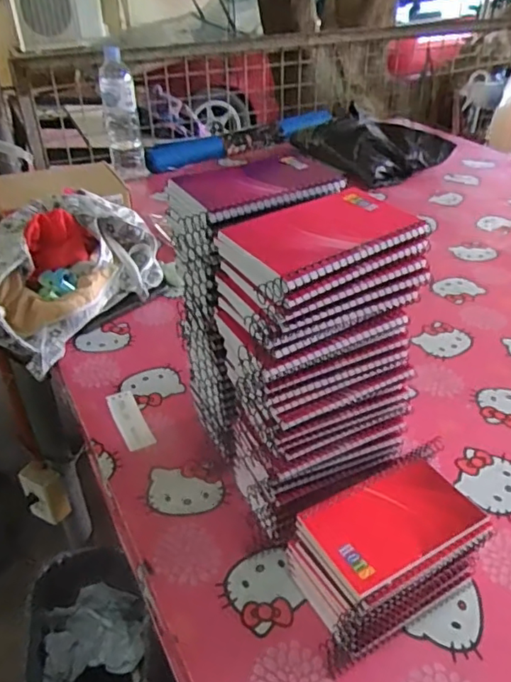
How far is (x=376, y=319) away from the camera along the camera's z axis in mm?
435

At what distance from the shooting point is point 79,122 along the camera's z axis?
1.487 meters

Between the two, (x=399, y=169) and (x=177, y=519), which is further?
(x=399, y=169)

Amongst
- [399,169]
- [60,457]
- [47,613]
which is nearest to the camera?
[47,613]

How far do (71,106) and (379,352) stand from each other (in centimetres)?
130.1

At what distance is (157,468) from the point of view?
60.6 cm

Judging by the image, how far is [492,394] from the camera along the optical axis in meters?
0.696

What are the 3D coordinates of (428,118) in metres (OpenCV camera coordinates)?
(0.547, -0.699, 1.854)

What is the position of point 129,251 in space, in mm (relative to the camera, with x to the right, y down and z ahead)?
(-195, -137, 886)

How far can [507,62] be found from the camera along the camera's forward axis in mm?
1887

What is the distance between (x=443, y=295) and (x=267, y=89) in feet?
3.218

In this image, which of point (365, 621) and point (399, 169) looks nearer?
point (365, 621)

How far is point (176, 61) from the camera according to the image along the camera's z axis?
1.474m

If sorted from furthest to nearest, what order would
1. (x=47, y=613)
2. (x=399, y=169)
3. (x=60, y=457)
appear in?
(x=399, y=169), (x=60, y=457), (x=47, y=613)

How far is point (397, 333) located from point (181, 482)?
11.15 inches

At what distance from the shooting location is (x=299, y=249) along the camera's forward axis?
0.395 meters

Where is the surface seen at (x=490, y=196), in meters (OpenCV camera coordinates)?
(0.503, -0.308, 1.243)

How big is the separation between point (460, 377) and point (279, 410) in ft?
1.245

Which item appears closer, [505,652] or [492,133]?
[505,652]

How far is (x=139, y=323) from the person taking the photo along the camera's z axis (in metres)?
0.838

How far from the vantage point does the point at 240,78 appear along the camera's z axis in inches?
62.75

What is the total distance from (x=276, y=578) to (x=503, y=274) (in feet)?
2.262

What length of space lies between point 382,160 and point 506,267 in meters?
0.443
